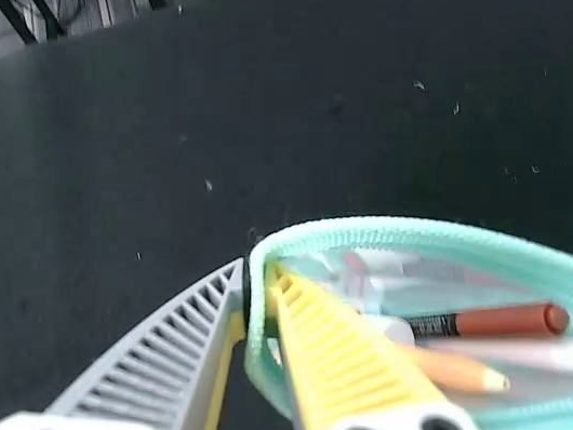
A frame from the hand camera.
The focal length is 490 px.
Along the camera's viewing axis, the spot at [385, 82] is 0.31 meters out.
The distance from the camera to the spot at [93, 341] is 0.28 meters.
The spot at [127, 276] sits 0.29 meters from the camera.
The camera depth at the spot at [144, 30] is 0.33 meters.
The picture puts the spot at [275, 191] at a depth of 0.30 meters.
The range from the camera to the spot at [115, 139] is 0.31 meters.
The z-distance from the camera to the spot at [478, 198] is 0.29 meters.
